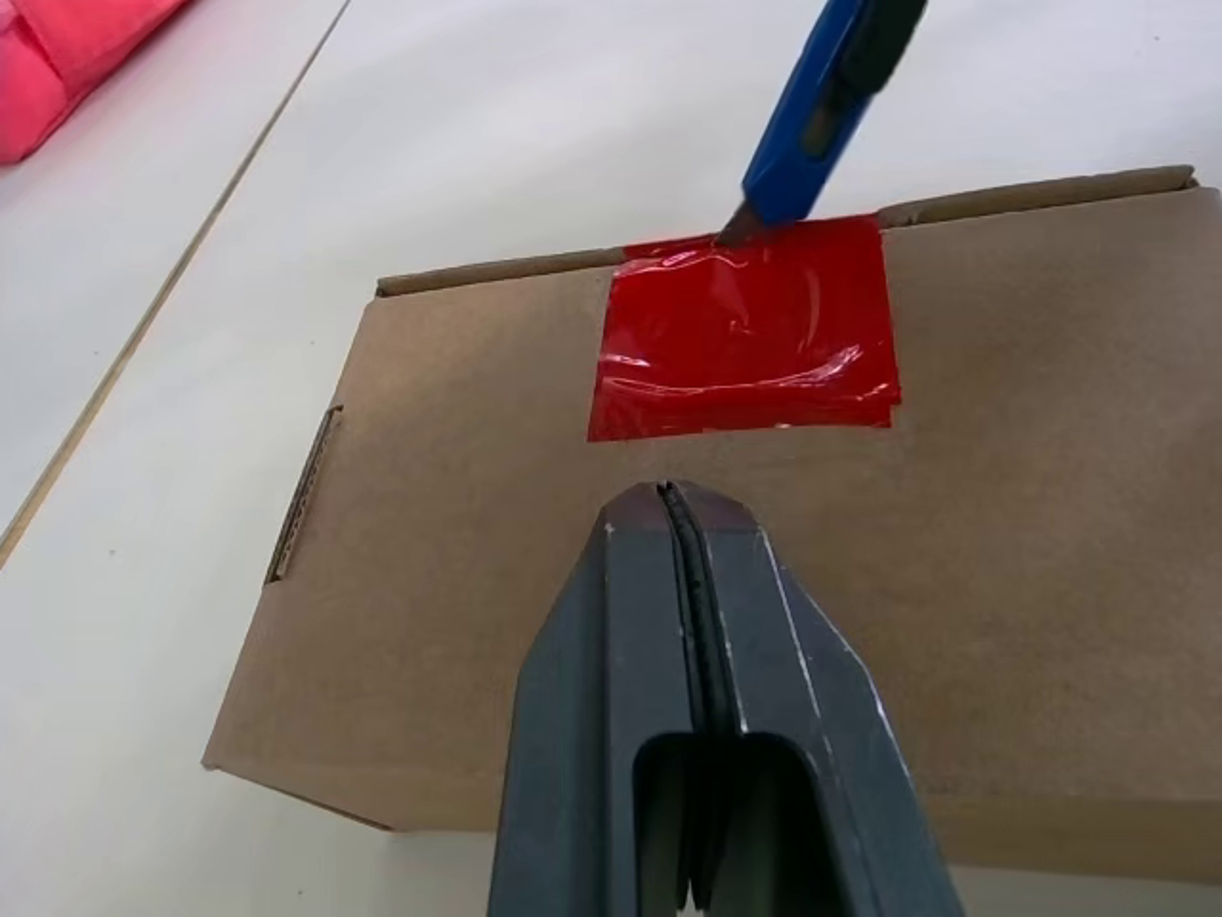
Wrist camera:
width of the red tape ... 5 cm
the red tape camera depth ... 12 cm
